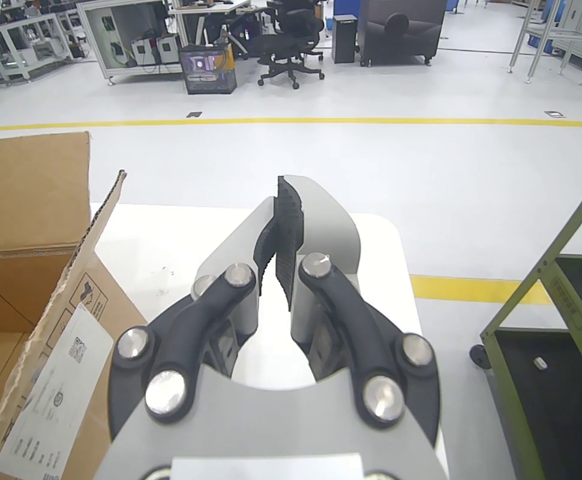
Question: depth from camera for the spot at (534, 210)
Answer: 4.6 feet

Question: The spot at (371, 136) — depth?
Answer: 6.3 feet

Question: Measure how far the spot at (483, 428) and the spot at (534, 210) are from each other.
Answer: 3.6 feet

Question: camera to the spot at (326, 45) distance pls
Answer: 11.1 feet

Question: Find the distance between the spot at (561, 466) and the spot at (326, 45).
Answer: 13.4 feet

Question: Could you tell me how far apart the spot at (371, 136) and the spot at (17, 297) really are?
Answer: 6.4 feet

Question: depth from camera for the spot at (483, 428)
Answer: 2.8 feet

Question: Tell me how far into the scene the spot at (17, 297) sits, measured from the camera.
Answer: 1.2 feet

